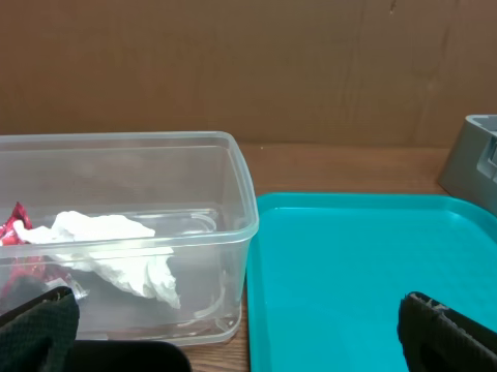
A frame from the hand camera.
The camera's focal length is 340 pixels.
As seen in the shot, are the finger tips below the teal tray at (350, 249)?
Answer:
Yes.
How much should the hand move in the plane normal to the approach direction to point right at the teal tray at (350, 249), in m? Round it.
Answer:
0.12 m right, then 0.15 m down.
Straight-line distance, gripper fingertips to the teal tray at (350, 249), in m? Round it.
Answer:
~0.30 m.
